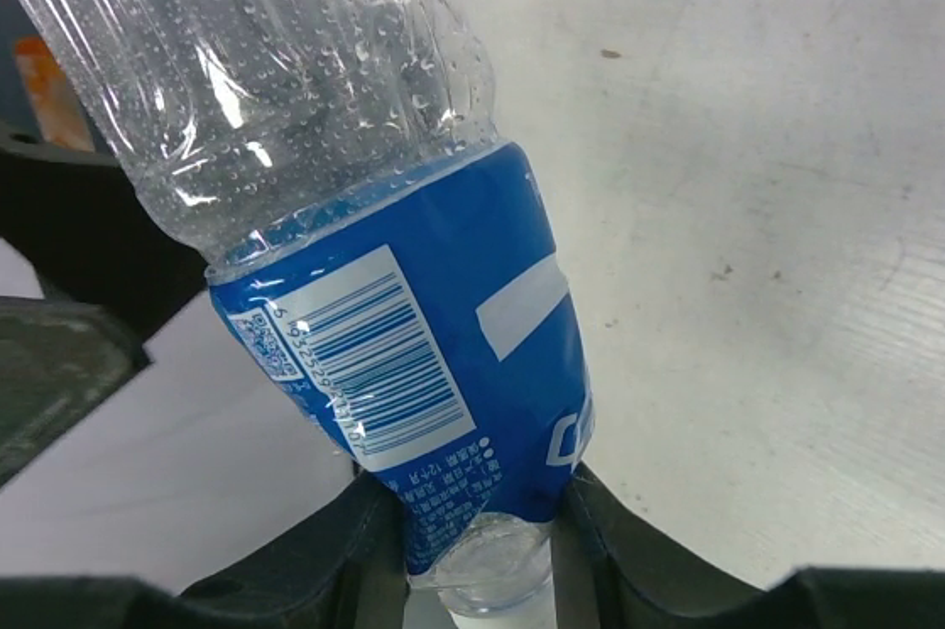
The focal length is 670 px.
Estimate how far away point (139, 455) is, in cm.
69.0
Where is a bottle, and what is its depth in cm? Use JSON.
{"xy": [298, 124], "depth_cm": 10.0}
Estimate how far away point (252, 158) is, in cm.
10.1
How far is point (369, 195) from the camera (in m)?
0.10
